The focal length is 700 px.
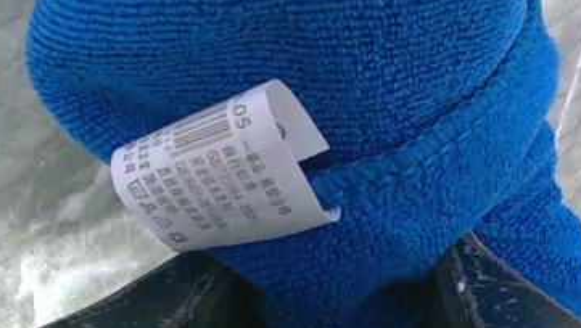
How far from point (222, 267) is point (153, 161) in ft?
0.059

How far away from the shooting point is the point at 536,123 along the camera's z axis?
0.116m

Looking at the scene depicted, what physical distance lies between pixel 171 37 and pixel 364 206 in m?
0.036

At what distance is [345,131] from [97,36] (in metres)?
0.036

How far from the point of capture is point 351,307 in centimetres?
11.2

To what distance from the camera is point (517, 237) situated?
13.6cm

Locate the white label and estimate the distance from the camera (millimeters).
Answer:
[218,168], 98 millimeters

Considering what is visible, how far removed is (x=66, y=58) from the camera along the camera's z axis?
0.099 metres

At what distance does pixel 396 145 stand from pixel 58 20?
0.049 m

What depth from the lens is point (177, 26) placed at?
9.1cm

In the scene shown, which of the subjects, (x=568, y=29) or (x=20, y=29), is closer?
(x=20, y=29)

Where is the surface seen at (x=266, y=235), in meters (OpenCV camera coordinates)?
(-0.003, 0.010, 0.104)

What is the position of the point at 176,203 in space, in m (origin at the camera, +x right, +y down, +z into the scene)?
(-0.016, 0.005, 0.103)

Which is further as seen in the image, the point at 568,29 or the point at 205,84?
the point at 568,29

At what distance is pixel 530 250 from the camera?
0.137 meters

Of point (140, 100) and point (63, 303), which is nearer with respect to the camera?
point (140, 100)

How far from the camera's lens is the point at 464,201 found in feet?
0.353

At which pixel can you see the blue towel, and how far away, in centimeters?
(343,4), 8.8 centimeters

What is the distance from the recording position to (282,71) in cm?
9.4
